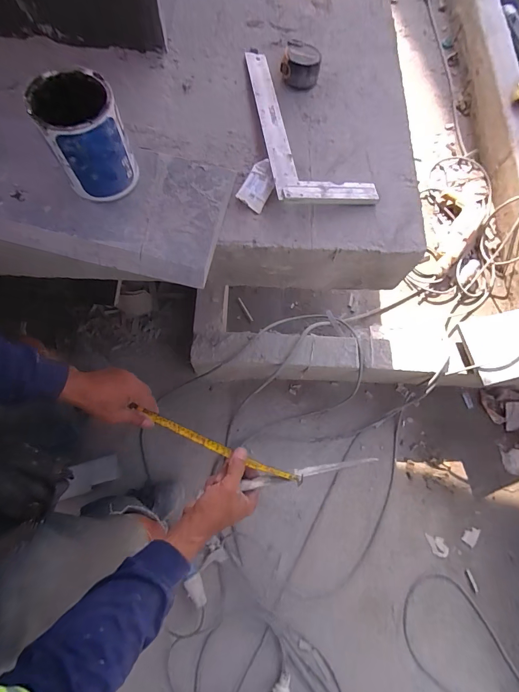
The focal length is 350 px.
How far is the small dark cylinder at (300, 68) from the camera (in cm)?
62.6
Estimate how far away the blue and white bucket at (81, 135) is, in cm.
47.1
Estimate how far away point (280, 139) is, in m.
0.592
